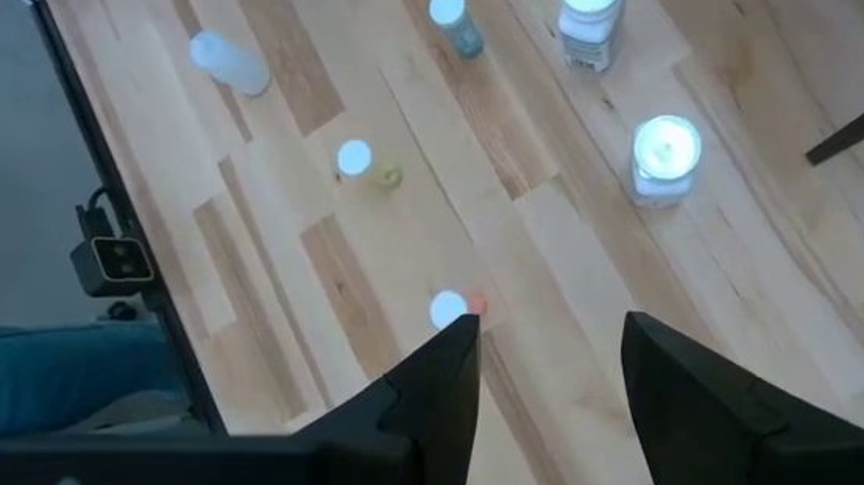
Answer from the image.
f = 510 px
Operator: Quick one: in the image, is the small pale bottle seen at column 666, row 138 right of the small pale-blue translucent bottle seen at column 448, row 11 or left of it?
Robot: right
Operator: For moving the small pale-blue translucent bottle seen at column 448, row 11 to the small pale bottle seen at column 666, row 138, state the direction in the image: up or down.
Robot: down
